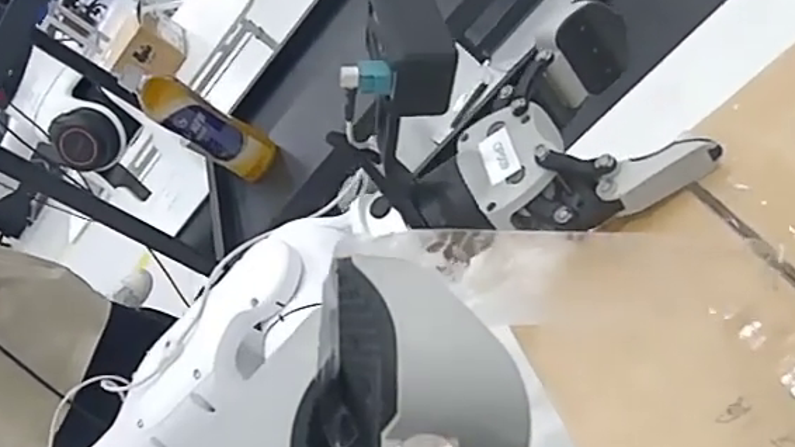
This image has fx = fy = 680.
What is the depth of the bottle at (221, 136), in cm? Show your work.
Actual span ≈ 17.9 cm
Opposite edges: (141, 88), (270, 166)
Apparent span = √((270 − 141)² + (166 − 88)²) = 151 px
Depth = focal length × actual span ÷ apparent span = 680 × 17.9 ÷ 151 = 80.6 cm
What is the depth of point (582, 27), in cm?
37.7
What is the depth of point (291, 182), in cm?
81.4
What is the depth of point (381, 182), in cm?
37.4
